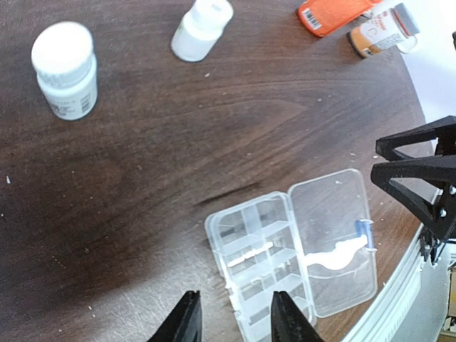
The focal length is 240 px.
(1) If x-coordinates increased from the right edge toward the left edge, would the lid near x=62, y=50 have a lower x-coordinate than the orange bottle near x=322, y=16?
Solution: no
(2) Is it accurate to tell a viewer of this photo that the lid sits on the left side of the orange bottle near x=322, y=16?
Solution: yes
(3) First claim: the orange bottle near x=322, y=16 is not nearer the camera than the lid. Second claim: the lid is not nearer the camera than the orange bottle near x=322, y=16. Which is mistaken, the first claim or the second claim?
Solution: the second claim
